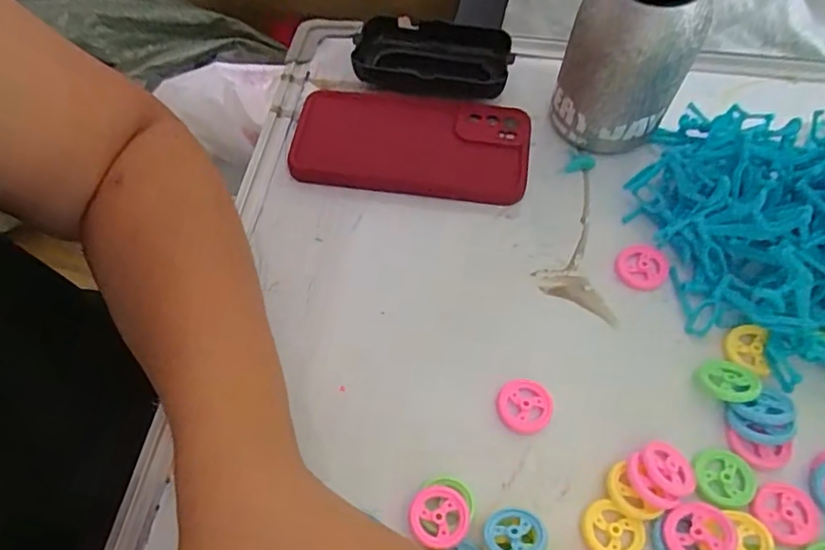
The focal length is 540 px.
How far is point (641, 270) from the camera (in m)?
0.330
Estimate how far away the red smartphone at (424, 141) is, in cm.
37.2
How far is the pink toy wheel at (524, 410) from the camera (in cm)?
30.0
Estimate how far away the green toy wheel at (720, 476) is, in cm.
27.6
